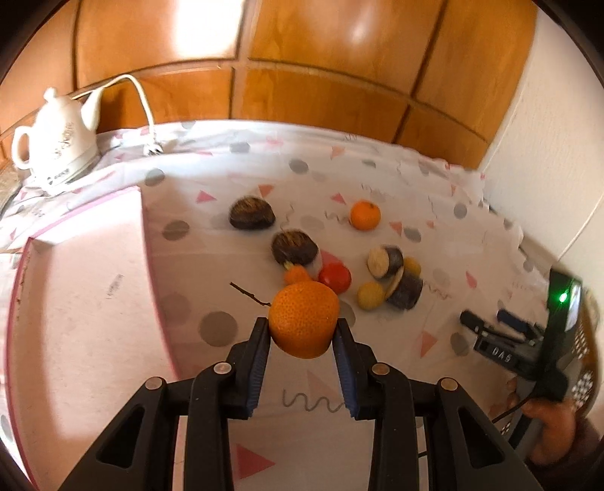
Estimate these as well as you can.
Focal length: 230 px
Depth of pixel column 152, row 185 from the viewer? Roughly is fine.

25 centimeters

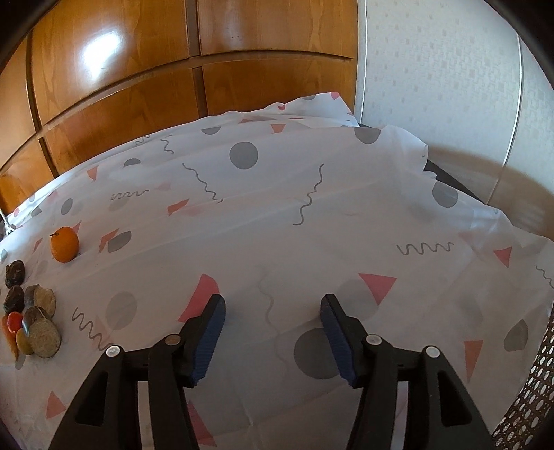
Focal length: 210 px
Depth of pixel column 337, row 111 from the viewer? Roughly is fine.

32 centimeters

